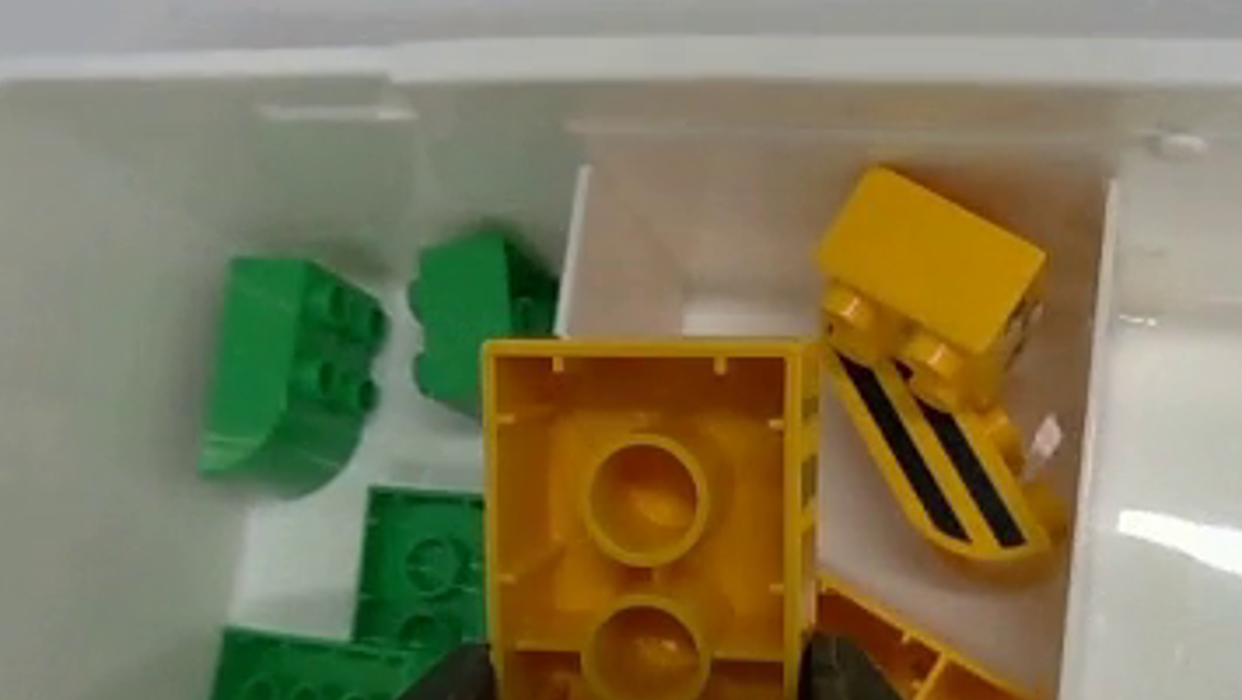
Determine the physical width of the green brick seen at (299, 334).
1.4 inches
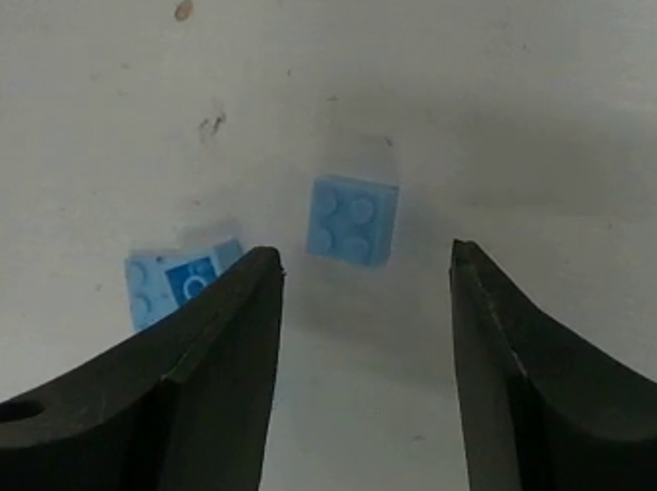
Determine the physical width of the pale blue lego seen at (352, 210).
0.7 inches
